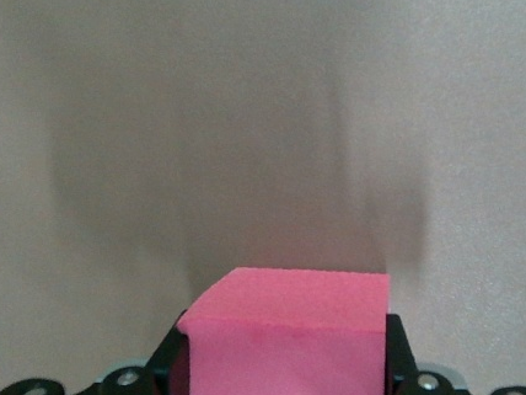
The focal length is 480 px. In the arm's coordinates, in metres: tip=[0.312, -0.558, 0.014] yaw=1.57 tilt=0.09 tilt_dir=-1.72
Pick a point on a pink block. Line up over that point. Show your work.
Pink block: at (288, 343)
Spot straight below the gripper: (291, 351)
Offset right in the image ≈ 0.005 m
Offset up in the image ≈ 0.017 m
Image right, in the arm's axes = (cos(yaw), sin(yaw)) = (cos(1.57), sin(1.57)) = (0.001, 1.000)
Image up, in the arm's axes = (-sin(yaw), cos(yaw)) = (-1.000, 0.001)
Move = offset right × image right + offset up × image up = 0.005 × (0.001, 1.000) + 0.017 × (-1.000, 0.001) = (-0.017, 0.005) m
Target = tip + move = (0.312, -0.558) + (-0.017, 0.005) = (0.295, -0.553) m
Length of the move = √((-0.017)² + 0.005²) = 0.018 m
Lined up already (within 0.02 m)? 0.018 < 0.02, so yes
